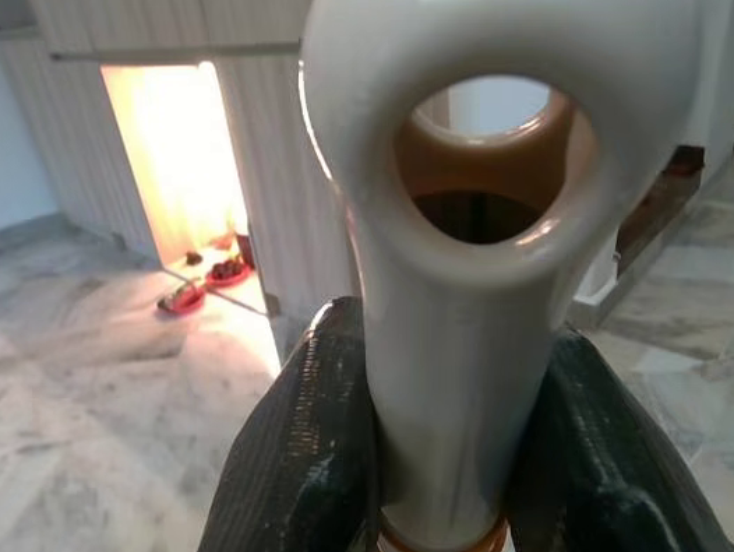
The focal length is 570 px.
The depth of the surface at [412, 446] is 0.069 m.
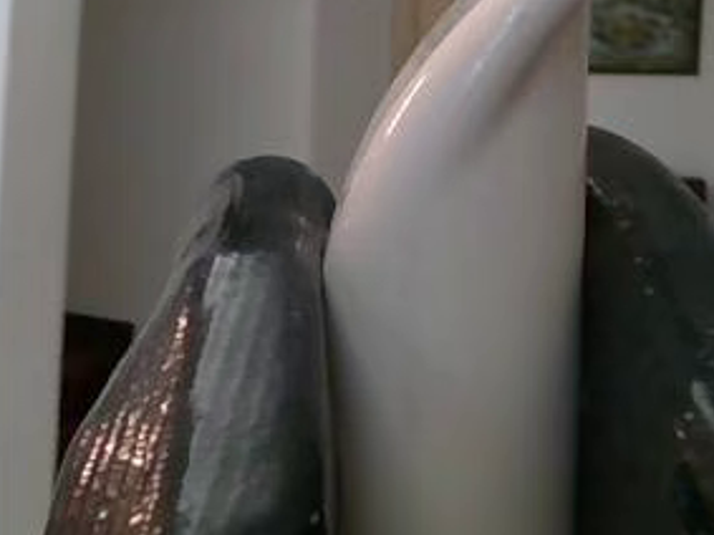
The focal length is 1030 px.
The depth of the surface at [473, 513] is 0.078 m.
